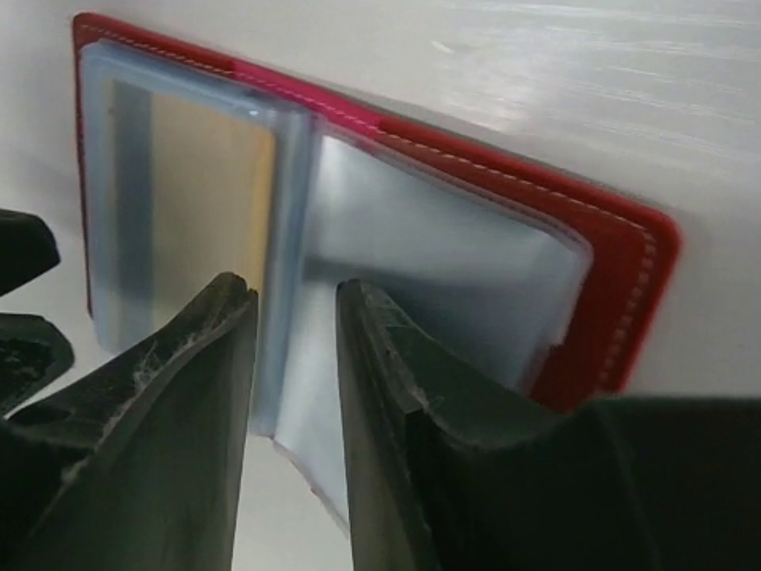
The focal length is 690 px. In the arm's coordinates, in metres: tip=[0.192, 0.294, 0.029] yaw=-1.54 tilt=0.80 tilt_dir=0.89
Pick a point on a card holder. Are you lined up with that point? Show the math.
Card holder: pixel (257, 178)
Spot straight below the gripper: (328, 269)
Gap right in the image ≈ -0.016 m
Gap up in the image ≈ 0.021 m
Image right, in the arm's axes = (cos(yaw), sin(yaw)) = (cos(-1.54), sin(-1.54)) = (0.031, -1.000)
Image up, in the arm's axes = (-sin(yaw), cos(yaw)) = (1.000, 0.031)
Move = gap right × image right + gap up × image up = -0.016 × (0.031, -1.000) + 0.021 × (1.000, 0.031) = (0.021, 0.017) m
Target = tip + move = (0.192, 0.294) + (0.021, 0.017) = (0.213, 0.311) m
Length of the move = √(0.021² + 0.017²) = 0.027 m
Lined up (within 0.02 m)? 0.027 ≥ 0.02, so no
